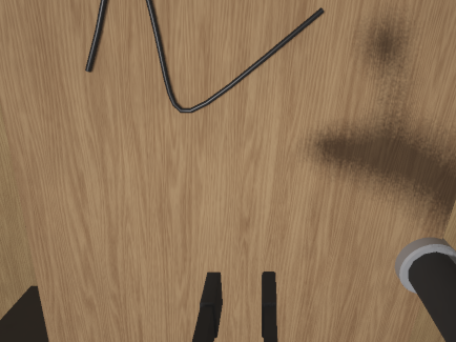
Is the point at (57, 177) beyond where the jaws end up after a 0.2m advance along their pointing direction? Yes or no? yes
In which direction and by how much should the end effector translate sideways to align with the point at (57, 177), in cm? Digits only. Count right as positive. -26.1
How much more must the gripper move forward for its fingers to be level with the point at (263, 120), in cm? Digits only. 28.5
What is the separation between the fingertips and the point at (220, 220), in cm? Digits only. 32.0
